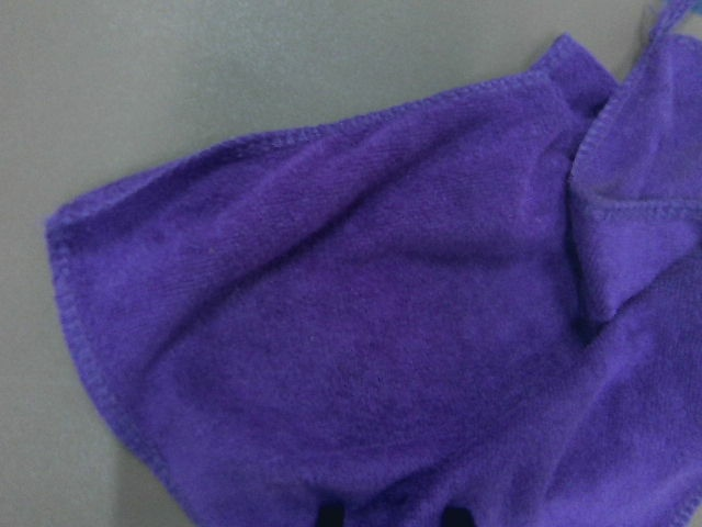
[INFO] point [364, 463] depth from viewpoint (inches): 6
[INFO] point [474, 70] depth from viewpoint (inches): 7
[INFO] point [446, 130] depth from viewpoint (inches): 6
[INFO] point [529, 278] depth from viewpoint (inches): 7
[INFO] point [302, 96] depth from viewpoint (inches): 6
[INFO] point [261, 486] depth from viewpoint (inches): 5
